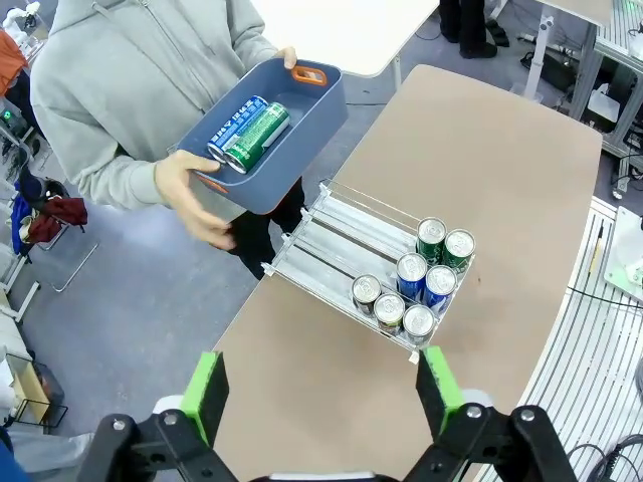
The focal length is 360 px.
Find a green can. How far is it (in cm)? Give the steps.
Pixel: (259, 135)
Edge pixels: (232, 167), (283, 106)
Size in the image = √((283 - 232)² + (167 - 106)²) = 80 px
True size ≈ 13.8 cm
Depth = focal length · true size / size in the image = 360 · 13.8 / 80 = 62.1 cm
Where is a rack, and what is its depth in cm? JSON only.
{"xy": [352, 235], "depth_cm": 78.4}
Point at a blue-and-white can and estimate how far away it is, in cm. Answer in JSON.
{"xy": [440, 276], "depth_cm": 56.6}
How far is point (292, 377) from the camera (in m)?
0.688
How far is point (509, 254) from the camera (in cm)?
69.3
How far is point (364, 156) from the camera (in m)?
0.871
